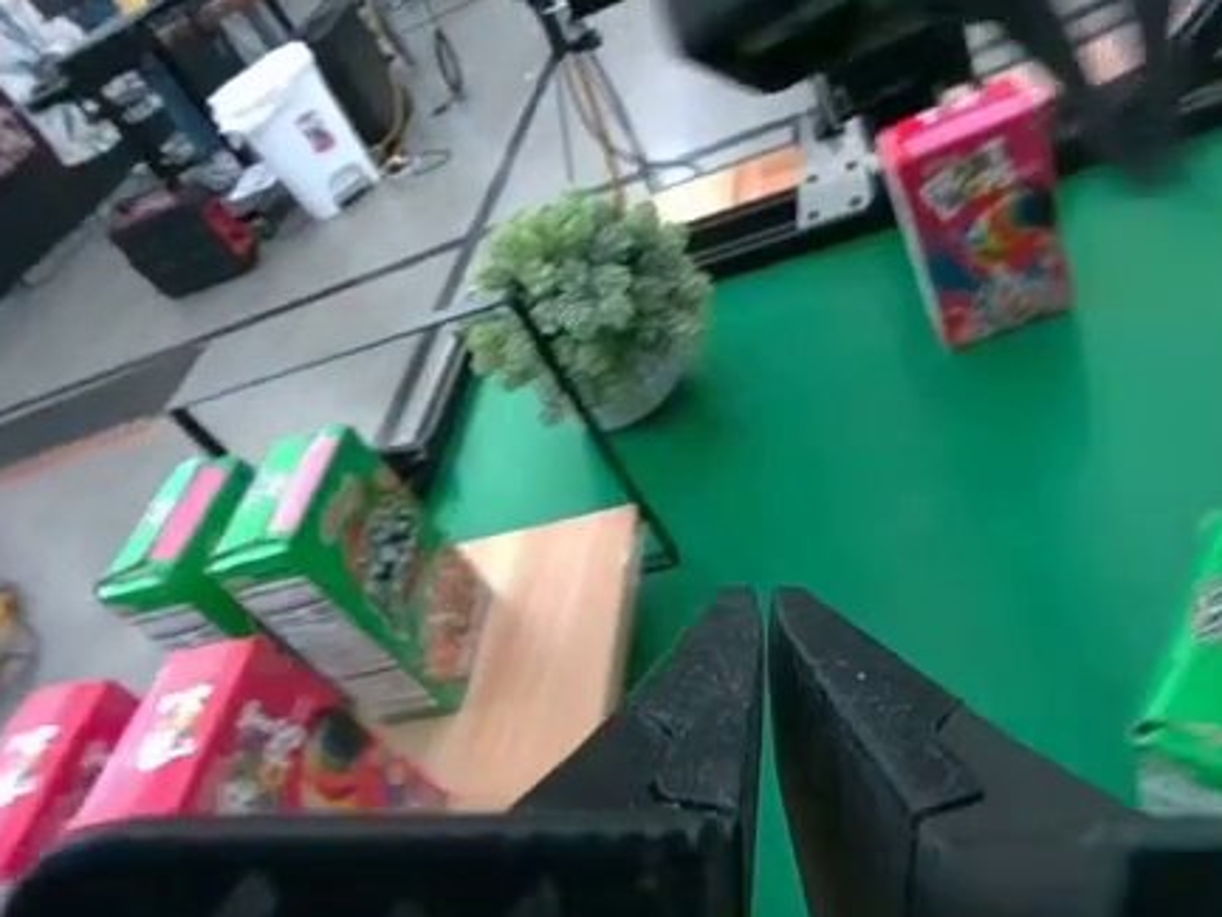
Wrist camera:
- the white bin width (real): 1.4 feet
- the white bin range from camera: 11.5 feet
